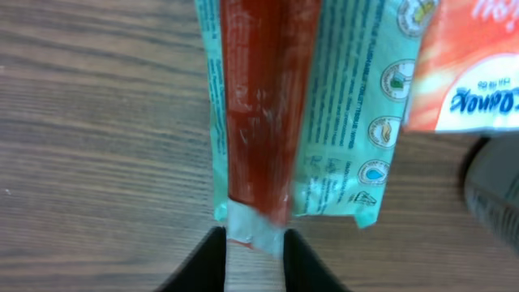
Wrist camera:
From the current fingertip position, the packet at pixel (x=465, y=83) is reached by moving seventy millimetres right, fifty-three millimetres up and seventeen millimetres forward.
